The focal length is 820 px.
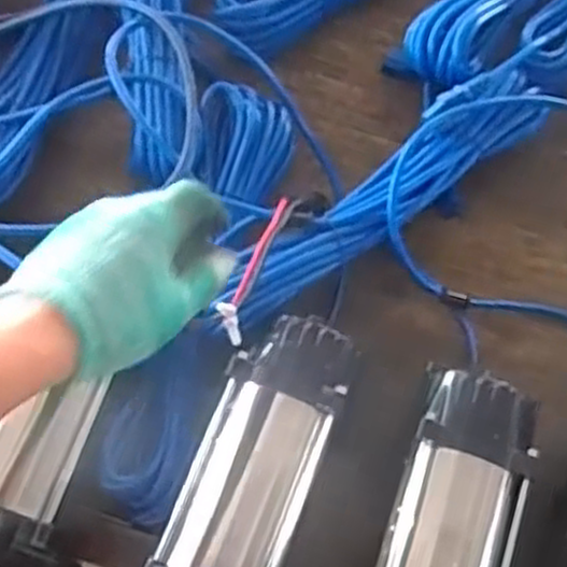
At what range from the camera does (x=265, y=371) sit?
1.902 ft

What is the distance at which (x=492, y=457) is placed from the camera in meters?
0.552

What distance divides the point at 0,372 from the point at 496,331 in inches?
16.42

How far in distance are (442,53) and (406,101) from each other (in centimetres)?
7.8

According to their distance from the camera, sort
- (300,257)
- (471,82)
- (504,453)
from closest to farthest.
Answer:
1. (504,453)
2. (300,257)
3. (471,82)

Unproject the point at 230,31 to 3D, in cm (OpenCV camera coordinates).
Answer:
(-4.6, -22.0, 72.9)

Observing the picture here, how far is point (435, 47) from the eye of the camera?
707mm

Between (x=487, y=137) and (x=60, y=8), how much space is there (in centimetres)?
37.9

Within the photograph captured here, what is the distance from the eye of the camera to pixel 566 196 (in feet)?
2.514

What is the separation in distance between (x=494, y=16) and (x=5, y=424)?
528mm

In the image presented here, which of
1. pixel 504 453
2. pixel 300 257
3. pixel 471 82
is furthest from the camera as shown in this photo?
pixel 471 82

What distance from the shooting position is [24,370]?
385 mm

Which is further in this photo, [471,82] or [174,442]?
[471,82]

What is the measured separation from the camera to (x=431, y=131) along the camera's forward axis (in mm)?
664

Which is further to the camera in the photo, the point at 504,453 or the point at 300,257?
the point at 300,257

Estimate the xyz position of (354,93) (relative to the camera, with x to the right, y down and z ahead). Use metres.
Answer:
(0.067, -0.176, 0.769)

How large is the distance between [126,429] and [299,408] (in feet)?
0.411

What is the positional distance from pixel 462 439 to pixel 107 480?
246 mm

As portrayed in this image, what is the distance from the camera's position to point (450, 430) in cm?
55.0

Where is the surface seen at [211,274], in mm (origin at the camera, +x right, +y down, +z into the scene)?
(-40, -4, 458)

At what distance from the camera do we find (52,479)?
551 mm

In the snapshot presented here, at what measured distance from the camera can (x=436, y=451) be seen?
0.557 m
